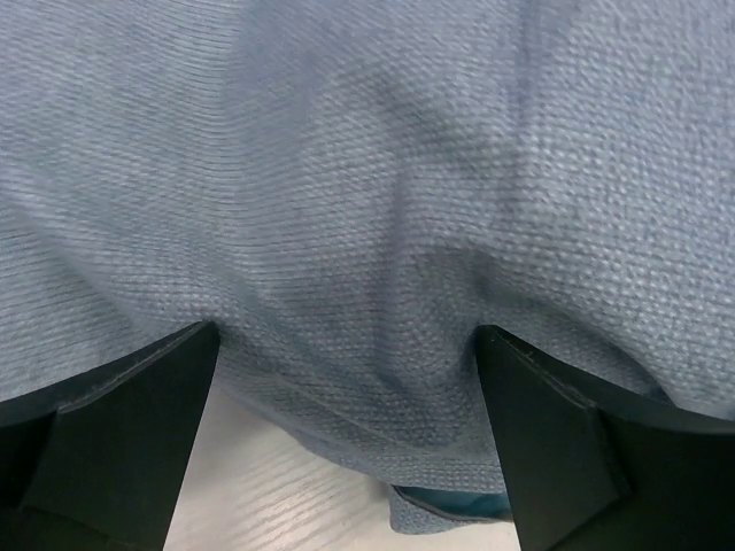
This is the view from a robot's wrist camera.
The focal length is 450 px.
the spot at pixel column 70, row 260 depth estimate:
15 cm
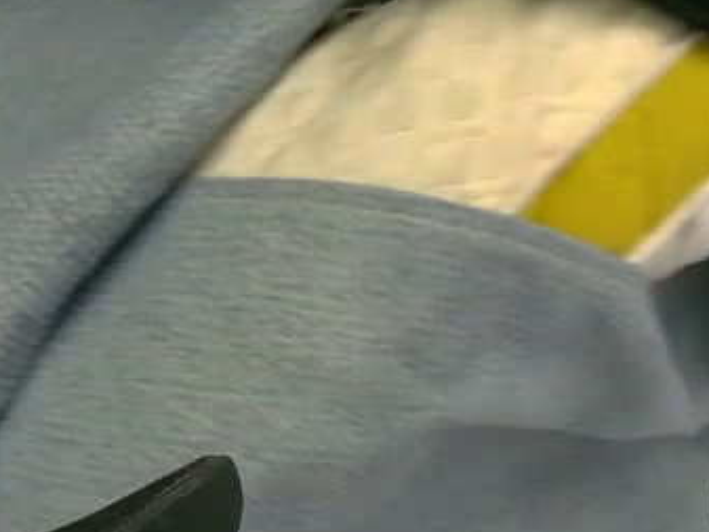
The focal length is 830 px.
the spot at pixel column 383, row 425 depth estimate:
19 cm
